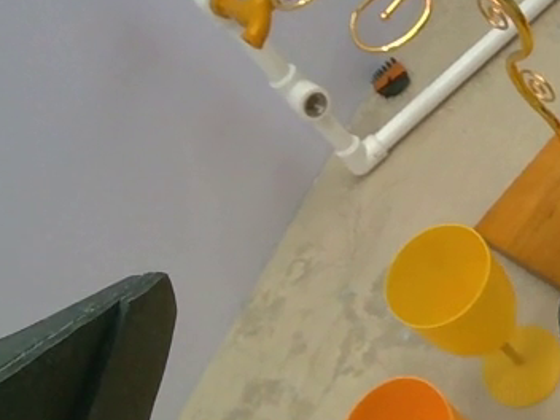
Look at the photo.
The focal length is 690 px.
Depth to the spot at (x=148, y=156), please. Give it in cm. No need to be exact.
75 centimeters
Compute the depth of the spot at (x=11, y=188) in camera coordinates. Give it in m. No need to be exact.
0.67 meters
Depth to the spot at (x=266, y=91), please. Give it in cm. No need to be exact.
83 centimeters
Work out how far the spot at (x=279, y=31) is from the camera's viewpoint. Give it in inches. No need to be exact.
33 inches
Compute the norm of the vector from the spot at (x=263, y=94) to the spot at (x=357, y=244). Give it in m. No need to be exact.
0.21 meters
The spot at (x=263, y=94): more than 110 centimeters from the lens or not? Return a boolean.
false
